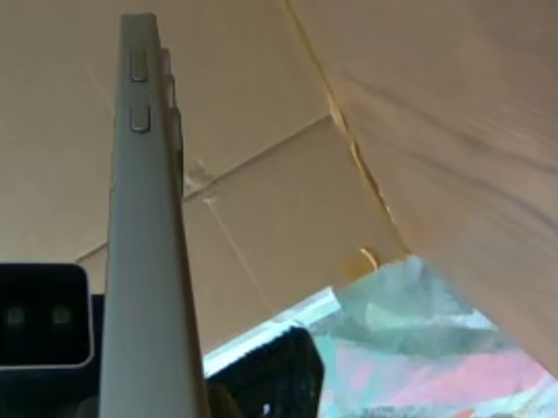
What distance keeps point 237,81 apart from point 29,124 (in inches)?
9.16

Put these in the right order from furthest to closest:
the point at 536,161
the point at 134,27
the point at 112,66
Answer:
the point at 112,66, the point at 536,161, the point at 134,27

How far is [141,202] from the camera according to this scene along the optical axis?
96 millimetres

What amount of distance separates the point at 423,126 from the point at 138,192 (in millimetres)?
478

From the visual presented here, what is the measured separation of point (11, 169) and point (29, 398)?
20.49 inches

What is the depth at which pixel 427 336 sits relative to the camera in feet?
3.074

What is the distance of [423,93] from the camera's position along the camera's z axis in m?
0.516

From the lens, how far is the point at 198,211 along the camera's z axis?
78.3cm

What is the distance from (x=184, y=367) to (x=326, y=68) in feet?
2.210

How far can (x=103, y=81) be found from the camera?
69.6 centimetres

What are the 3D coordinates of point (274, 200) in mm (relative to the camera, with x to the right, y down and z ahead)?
(-9, -10, 805)

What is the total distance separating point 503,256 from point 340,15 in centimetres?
23.3

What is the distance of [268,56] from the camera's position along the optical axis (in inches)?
29.04

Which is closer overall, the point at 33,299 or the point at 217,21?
the point at 33,299

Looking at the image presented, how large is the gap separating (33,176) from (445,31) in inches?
18.55

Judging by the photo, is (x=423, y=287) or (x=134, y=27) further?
(x=423, y=287)

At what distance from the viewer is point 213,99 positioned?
0.738 meters

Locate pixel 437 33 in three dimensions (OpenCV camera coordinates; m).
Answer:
(0.094, -0.108, 0.438)

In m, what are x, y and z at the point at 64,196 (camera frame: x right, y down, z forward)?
(-0.242, -0.014, 0.730)

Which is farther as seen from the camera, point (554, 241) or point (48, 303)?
point (554, 241)

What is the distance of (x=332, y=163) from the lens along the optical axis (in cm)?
80.7

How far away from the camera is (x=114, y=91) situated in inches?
27.77

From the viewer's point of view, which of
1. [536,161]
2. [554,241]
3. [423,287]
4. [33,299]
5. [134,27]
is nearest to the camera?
[134,27]
